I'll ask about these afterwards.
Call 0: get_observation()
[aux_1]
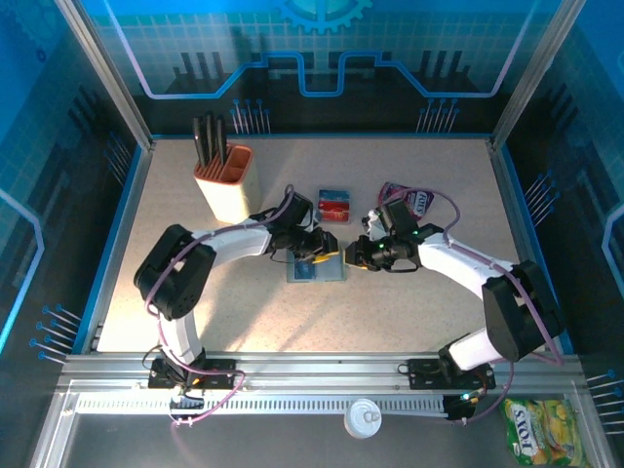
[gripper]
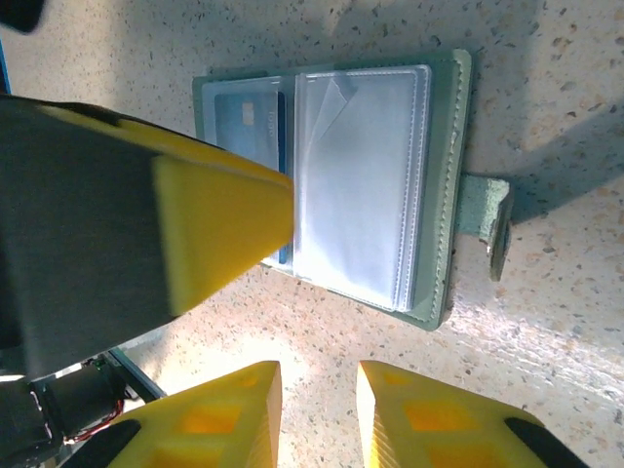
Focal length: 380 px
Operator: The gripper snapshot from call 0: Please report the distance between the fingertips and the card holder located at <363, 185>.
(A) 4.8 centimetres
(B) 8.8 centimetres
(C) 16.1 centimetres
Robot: (B)
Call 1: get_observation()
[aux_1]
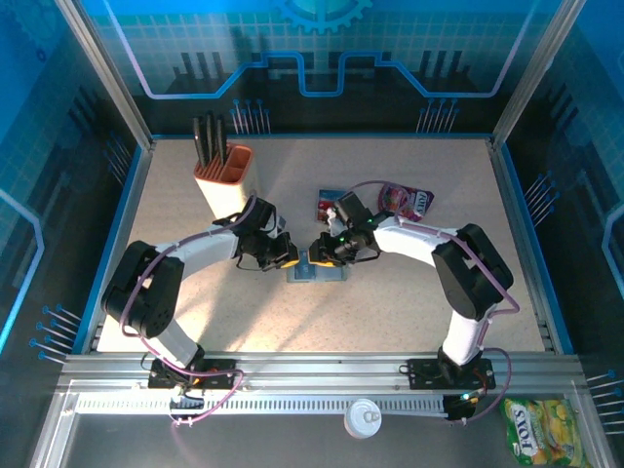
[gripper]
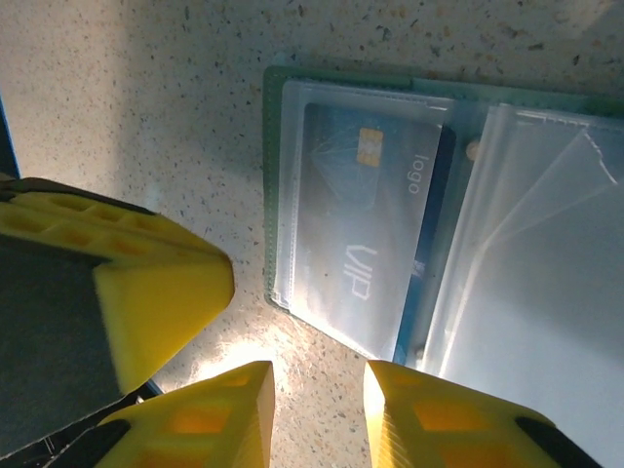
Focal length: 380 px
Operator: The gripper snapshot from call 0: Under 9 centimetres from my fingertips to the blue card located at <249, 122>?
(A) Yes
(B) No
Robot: (B)
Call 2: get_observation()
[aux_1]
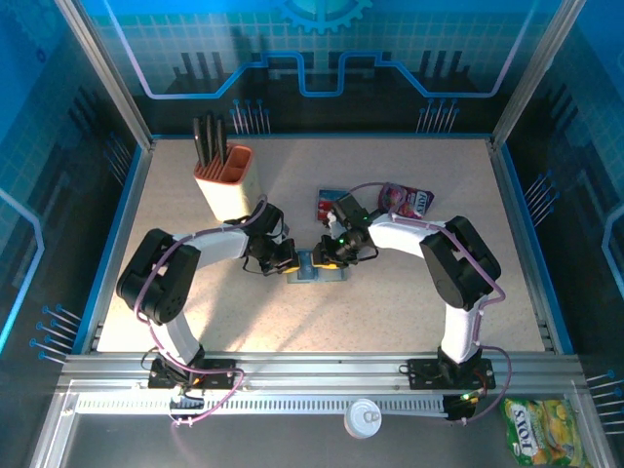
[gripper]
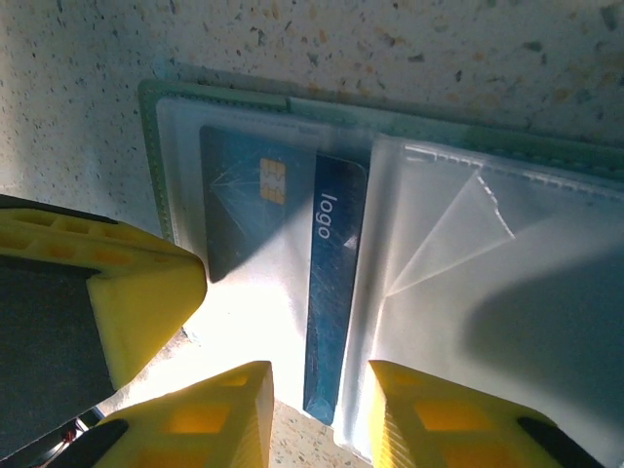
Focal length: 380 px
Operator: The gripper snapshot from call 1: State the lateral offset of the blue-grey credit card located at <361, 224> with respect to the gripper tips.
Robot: 1.4 centimetres right
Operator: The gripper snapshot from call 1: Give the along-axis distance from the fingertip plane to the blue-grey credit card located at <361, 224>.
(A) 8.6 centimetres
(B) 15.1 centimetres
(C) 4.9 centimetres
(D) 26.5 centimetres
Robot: (C)
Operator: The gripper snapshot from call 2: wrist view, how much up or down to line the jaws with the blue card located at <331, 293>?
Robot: 1.2 centimetres up
